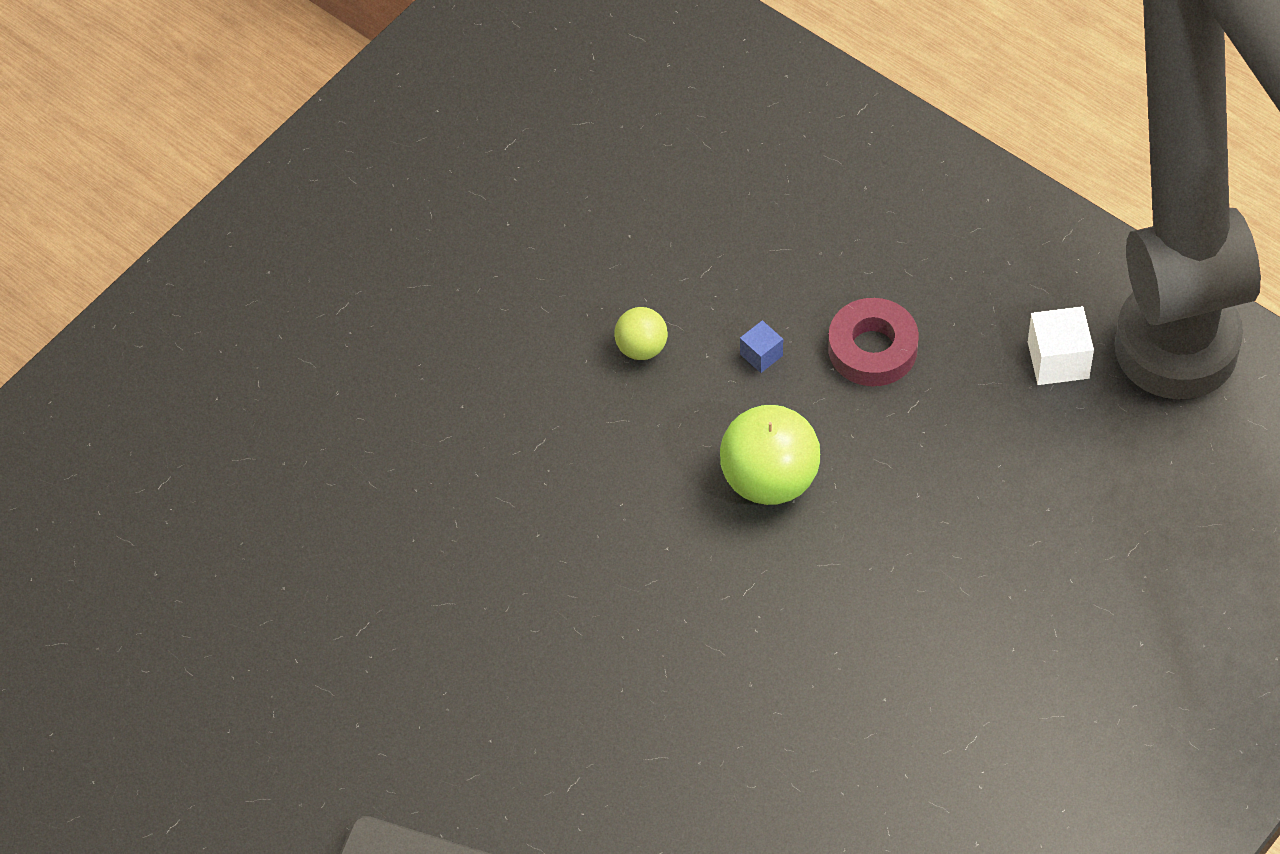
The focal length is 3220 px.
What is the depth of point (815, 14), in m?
3.717
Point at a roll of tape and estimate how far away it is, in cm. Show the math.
Location: (868, 362)
Opposite edges: (828, 342), (917, 342)
Apparent span = 917 - 828 = 89 px
True span ≈ 6.6 cm
Distance from the camera = focal length × true span / apparent span = 3220 × 6.6 / 89 = 238.8 cm
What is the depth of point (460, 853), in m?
2.207
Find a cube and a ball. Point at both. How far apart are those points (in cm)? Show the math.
Cube: pixel (1060, 345), depth ≈ 237.7 cm
Ball: pixel (640, 333), depth ≈ 239.7 cm
Difference in the image plane ≈ 31.0 cm
Depth difference = 239.7 - 237.7 = 2.0 cm
Total distance = √(difference in the image plane² + depth difference²) = √(31.0² + 2.0²) = 31.1 cm
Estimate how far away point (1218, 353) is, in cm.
237.4
